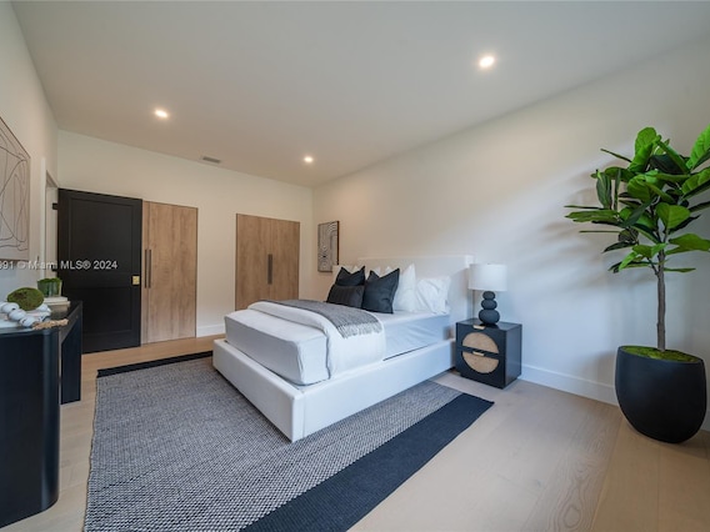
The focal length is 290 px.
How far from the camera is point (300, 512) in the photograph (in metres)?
1.30

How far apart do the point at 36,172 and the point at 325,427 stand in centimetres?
333

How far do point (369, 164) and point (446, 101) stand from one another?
1.90m

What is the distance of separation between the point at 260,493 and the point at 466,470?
1.08 metres

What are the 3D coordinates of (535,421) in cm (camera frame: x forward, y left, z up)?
(209, -130, -112)

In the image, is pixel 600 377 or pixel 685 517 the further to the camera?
pixel 600 377

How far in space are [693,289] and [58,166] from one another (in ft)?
20.7

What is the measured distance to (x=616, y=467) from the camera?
5.28 feet

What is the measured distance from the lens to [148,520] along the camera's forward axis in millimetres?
1260

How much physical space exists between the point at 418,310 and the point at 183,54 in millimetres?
3103

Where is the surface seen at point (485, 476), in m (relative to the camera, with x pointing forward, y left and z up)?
(1.54, -0.69, -1.12)

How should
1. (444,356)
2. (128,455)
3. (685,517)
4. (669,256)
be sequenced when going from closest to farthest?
1. (685,517)
2. (128,455)
3. (669,256)
4. (444,356)

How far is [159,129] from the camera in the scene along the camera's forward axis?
344 centimetres

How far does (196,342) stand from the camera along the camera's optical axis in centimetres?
418

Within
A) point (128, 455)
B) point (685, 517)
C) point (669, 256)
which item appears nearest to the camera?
point (685, 517)

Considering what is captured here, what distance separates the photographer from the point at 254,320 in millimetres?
2609

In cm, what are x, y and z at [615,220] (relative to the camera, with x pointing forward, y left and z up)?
(203, -183, 32)

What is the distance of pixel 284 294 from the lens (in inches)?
219

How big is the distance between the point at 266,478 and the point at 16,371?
1213 millimetres

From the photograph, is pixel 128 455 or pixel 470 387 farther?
pixel 470 387

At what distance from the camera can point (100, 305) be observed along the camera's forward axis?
3.67 meters

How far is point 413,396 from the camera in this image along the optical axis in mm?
2491

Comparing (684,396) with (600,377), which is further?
(600,377)
